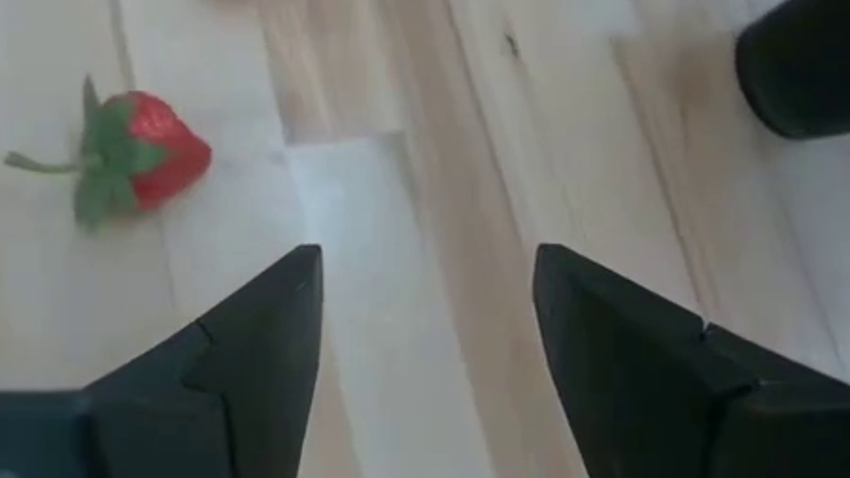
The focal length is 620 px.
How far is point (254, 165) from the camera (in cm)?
20.0
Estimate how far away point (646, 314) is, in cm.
7.7
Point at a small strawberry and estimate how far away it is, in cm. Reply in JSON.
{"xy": [146, 157], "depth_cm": 15.9}
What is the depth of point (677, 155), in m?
0.269
